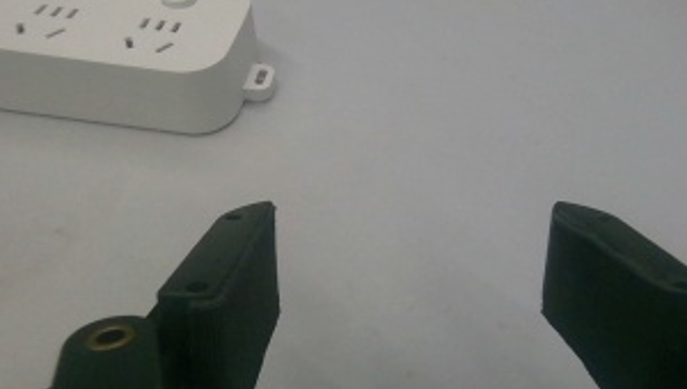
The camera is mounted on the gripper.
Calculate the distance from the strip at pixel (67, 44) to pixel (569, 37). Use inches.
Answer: 10.0 inches
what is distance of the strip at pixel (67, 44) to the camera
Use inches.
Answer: 7.5 inches
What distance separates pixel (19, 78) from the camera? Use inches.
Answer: 7.6 inches
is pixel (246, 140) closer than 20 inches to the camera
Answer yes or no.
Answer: yes
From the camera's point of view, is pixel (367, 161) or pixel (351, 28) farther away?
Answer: pixel (351, 28)
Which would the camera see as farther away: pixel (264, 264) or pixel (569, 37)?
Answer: pixel (569, 37)
